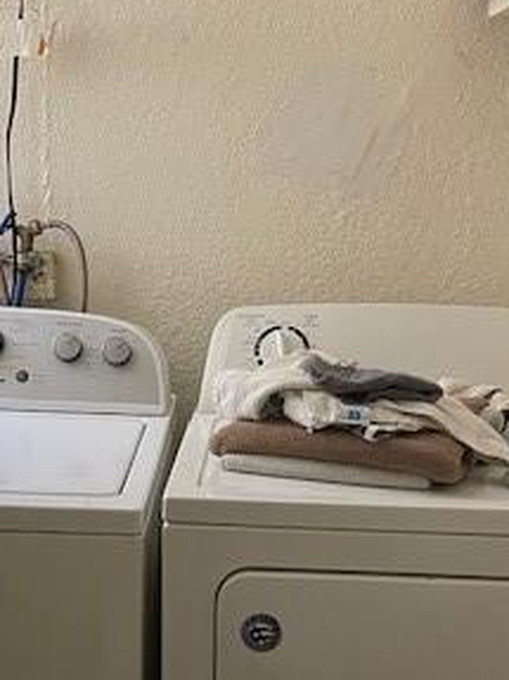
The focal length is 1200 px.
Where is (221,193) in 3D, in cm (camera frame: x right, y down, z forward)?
(-6, -26, 219)

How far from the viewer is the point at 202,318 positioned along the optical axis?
2.23m

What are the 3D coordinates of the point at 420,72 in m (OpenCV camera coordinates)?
(0.28, -0.45, 2.16)

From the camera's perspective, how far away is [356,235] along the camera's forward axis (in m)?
2.20

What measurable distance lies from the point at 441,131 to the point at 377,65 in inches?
6.2

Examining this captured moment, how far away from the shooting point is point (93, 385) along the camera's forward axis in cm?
202

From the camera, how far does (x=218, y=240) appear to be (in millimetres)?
2202

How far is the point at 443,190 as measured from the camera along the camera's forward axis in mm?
2187

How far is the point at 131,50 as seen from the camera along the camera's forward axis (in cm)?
215

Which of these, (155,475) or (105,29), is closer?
(155,475)

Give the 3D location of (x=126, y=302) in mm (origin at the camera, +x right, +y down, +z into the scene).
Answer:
(-235, -68, 2224)

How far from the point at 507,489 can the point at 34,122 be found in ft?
3.61

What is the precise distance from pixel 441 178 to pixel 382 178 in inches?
4.1

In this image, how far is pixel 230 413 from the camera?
168 centimetres

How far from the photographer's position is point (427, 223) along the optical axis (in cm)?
220

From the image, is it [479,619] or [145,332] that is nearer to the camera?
[479,619]

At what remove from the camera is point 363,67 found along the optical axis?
2152 millimetres

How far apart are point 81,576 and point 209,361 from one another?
63 centimetres

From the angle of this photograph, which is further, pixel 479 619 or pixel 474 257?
pixel 474 257

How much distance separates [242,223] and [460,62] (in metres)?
0.46

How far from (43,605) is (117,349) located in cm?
60
